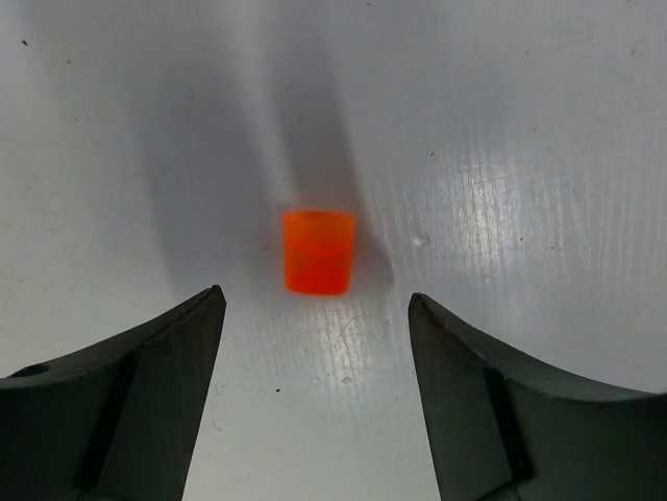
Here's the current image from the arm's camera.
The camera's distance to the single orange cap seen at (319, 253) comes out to 15.3 centimetres.
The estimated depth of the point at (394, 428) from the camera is 19.3 centimetres.
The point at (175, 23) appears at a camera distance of 14.2 centimetres.
